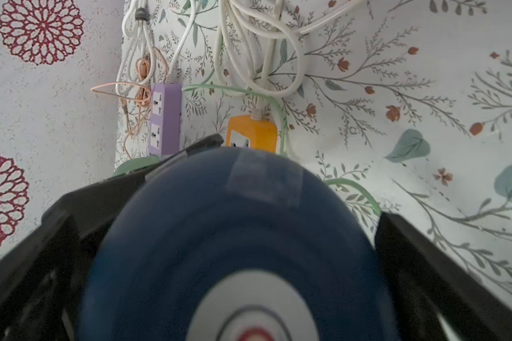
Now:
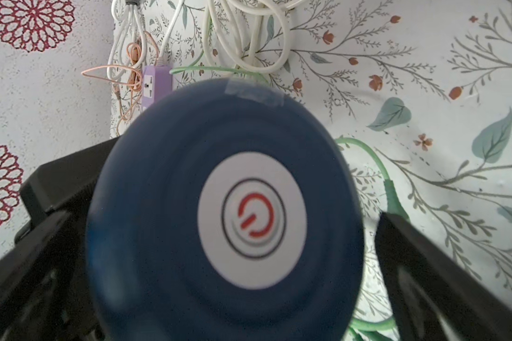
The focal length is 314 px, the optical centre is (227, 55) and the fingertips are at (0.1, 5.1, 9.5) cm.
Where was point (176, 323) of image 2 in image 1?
out of view
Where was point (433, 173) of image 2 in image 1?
[454, 209]
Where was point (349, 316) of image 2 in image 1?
out of view
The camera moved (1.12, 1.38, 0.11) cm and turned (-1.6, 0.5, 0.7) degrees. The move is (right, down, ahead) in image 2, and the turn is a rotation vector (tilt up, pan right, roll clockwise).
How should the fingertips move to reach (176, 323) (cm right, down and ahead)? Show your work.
In image 1: out of view, so can't triangulate
Estimated depth ≈ 6.8 cm
Right of the camera ≈ -1.1 cm
Down from the camera ≈ 5.4 cm
Offset = (right, down, depth) - fingertips = (-1.1, 5.4, 6.8) - (0.1, 5.1, 9.5) = (-1.2, 0.3, -2.7) cm
Between the fingers? maybe
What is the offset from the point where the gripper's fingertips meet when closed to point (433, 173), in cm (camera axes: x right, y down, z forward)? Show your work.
In image 1: (454, 209)
Lens distortion: small, but non-square pixels can throw off triangulation
Estimated depth ≈ 21.1 cm
Right of the camera ≈ 13.9 cm
Down from the camera ≈ 7.4 cm
Offset = (right, down, depth) - fingertips = (13.9, 7.4, 21.1) - (0.1, 5.1, 9.5) = (13.8, 2.3, 11.6) cm
Between the fingers? no
